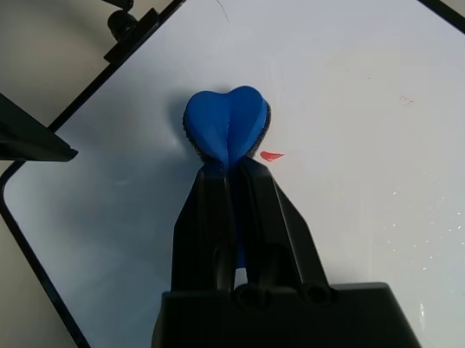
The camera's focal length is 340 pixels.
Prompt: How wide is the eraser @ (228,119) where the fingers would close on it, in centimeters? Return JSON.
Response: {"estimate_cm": 3.3}

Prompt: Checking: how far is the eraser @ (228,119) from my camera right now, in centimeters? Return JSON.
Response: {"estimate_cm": 14.1}

